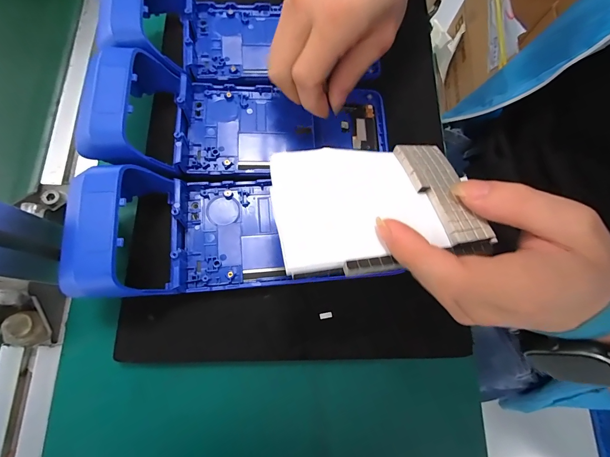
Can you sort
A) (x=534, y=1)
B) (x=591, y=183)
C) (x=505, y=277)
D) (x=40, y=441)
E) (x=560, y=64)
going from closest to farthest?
(x=505, y=277) < (x=40, y=441) < (x=591, y=183) < (x=560, y=64) < (x=534, y=1)

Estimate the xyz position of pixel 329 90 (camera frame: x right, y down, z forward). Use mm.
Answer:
(18, -99, 226)

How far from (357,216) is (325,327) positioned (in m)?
0.094

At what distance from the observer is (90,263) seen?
6.92 inches

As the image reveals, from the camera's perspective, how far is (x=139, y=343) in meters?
0.211

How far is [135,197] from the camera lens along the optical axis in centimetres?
23.6

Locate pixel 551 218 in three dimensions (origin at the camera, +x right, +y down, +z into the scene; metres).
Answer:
(0.124, -0.005, 0.158)

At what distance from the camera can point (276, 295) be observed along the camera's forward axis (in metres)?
0.228

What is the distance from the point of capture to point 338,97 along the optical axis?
0.763 feet

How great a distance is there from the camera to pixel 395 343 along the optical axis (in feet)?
0.736

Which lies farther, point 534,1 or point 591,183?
point 534,1

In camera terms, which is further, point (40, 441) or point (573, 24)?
point (573, 24)

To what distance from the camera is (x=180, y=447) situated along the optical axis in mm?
211

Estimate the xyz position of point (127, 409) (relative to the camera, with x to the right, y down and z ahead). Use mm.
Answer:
(-122, 125, 216)

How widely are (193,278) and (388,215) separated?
0.137 metres

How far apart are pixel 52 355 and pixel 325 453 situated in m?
0.203

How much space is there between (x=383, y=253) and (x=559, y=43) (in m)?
0.282

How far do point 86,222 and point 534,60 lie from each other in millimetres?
405

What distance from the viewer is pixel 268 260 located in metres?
0.227

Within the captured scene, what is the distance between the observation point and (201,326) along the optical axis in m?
0.218

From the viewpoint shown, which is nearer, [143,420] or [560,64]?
[143,420]

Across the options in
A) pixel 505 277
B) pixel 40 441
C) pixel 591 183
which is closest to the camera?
pixel 505 277

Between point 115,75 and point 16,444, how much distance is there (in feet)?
0.820
